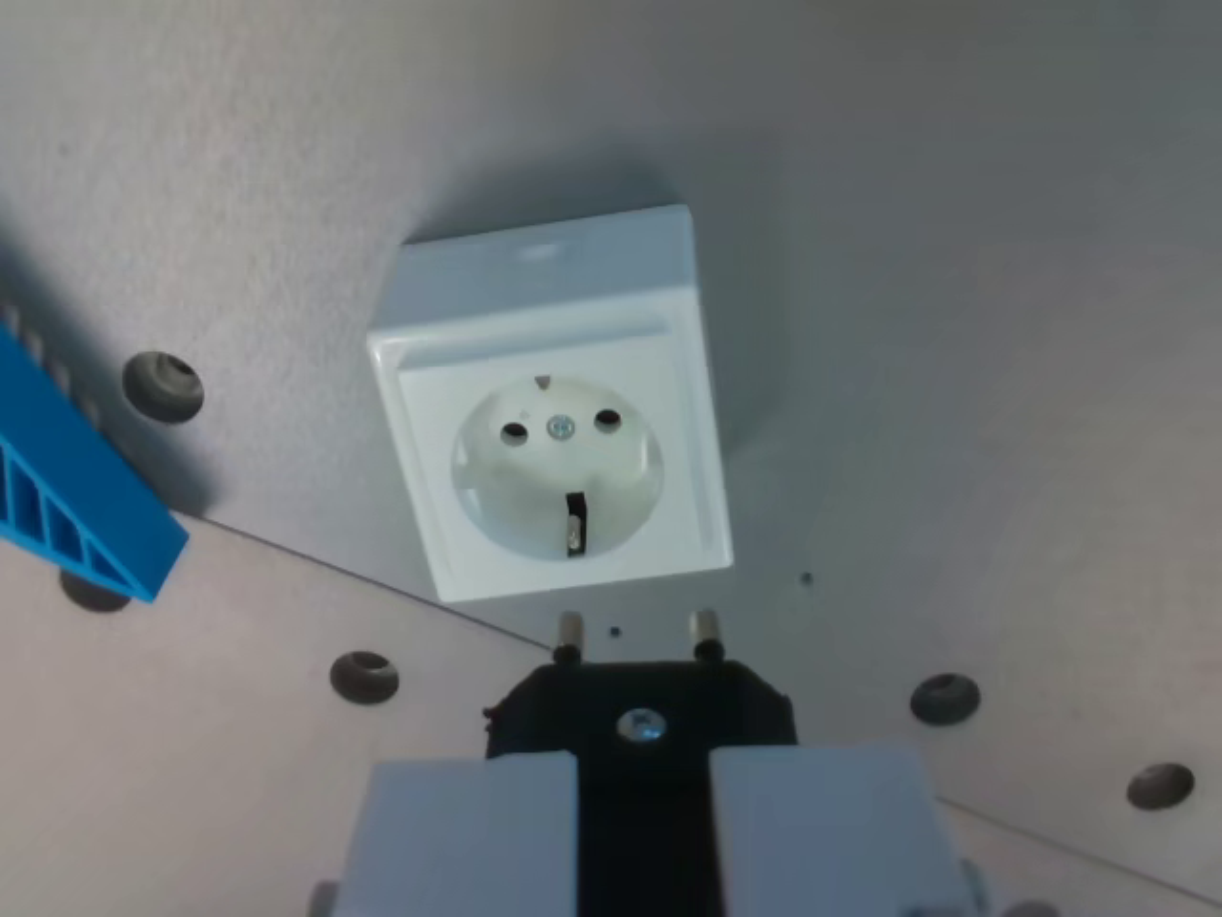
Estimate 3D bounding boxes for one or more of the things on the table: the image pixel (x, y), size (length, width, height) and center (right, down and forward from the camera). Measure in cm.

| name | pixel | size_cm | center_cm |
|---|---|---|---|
| white power socket | [547, 392] | [6.0, 5.9, 5.1] | [-0.9, -1.3, 23.6] |

